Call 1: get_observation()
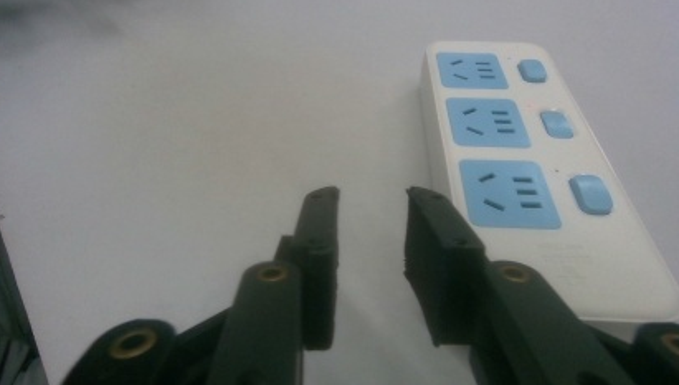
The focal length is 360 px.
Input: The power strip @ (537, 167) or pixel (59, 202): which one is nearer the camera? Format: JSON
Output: {"value": "power strip @ (537, 167)"}
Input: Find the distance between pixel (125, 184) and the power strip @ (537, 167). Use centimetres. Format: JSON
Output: {"value_cm": 19.4}
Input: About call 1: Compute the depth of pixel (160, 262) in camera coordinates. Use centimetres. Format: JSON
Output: {"value_cm": 15.6}
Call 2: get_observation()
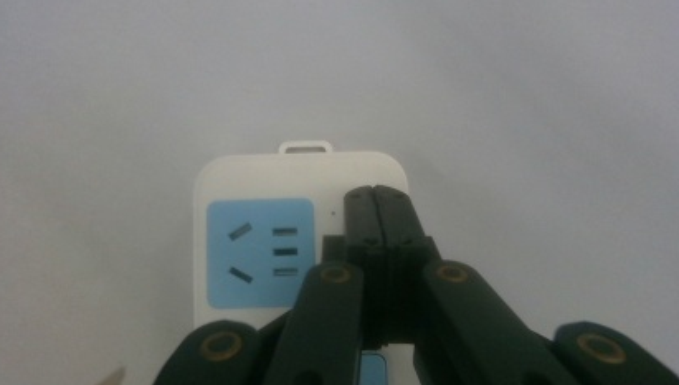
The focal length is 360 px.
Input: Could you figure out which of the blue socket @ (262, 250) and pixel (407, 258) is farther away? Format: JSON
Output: {"value": "blue socket @ (262, 250)"}
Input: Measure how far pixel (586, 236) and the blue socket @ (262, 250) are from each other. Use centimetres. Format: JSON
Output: {"value_cm": 13.3}
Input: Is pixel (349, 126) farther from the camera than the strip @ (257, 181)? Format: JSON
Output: {"value": true}
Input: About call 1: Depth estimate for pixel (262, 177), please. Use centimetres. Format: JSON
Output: {"value_cm": 18.4}
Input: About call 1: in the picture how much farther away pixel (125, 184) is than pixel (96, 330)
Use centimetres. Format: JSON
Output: {"value_cm": 4.3}
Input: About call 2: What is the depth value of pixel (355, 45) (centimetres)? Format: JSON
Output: {"value_cm": 15.1}
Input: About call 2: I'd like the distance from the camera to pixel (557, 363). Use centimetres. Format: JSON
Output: {"value_cm": 5.0}
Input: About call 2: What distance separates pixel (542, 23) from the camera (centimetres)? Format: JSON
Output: {"value_cm": 15.5}
